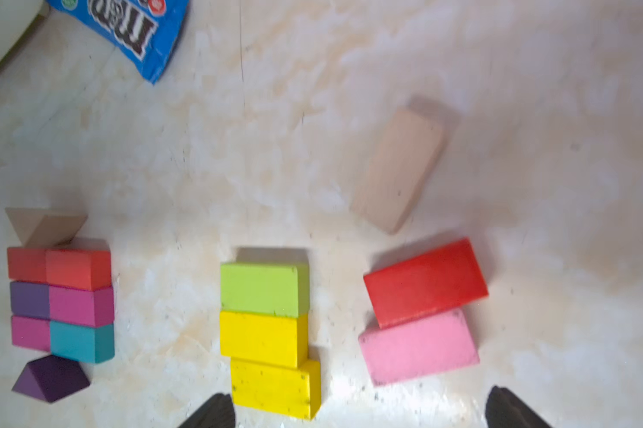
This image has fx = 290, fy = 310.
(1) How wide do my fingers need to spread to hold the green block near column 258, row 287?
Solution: about 3.1 cm
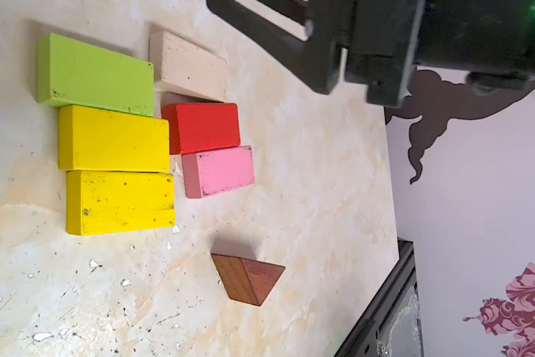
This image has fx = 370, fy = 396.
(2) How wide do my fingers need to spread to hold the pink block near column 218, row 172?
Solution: about 2.8 cm
